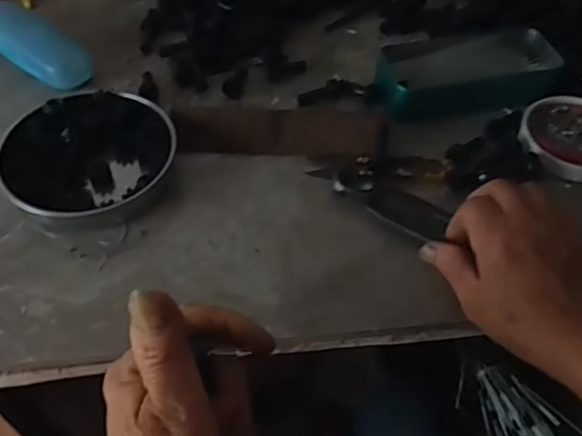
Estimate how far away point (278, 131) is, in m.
0.462
